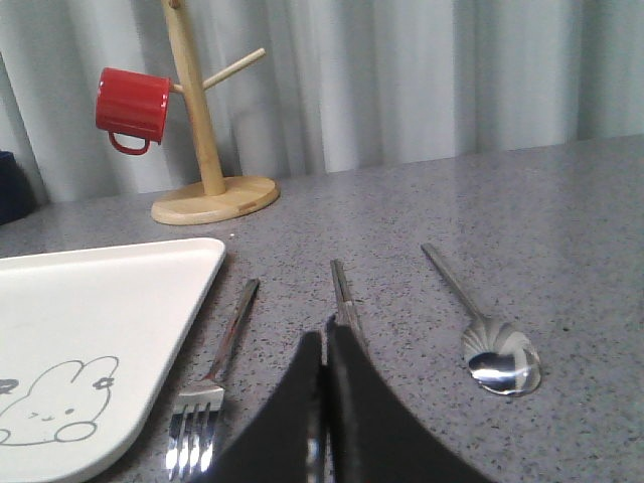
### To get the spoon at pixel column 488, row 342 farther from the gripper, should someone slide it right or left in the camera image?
right

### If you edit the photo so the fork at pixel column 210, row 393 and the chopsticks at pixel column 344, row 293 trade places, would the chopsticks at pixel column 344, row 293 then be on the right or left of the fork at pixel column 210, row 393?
left

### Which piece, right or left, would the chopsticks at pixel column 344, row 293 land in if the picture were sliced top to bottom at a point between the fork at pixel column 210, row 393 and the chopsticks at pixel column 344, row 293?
right

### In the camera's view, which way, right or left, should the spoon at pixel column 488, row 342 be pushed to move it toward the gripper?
left

